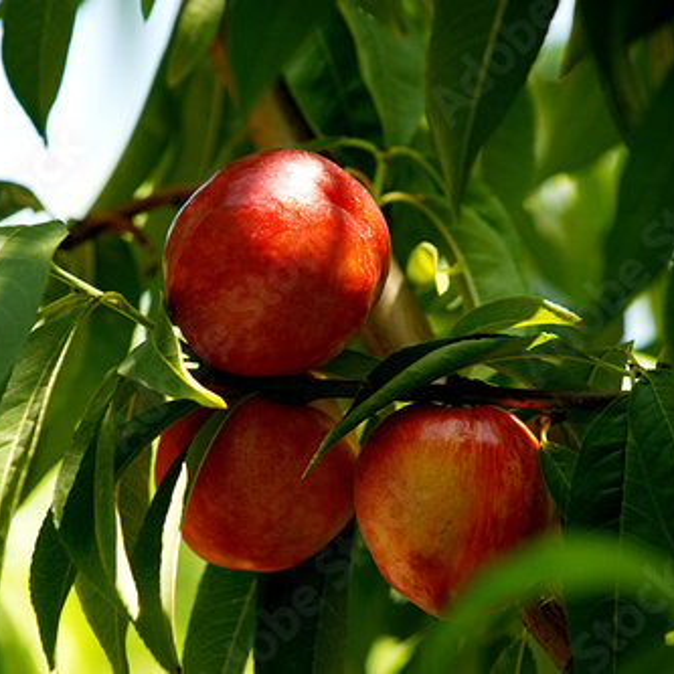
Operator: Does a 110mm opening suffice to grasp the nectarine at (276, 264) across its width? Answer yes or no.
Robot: yes
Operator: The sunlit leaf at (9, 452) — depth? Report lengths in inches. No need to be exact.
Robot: 18in from the camera.
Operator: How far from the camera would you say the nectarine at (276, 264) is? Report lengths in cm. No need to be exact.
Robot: Around 48cm.
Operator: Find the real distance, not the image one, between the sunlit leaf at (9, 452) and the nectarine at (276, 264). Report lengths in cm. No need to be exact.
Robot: Just about 10cm.
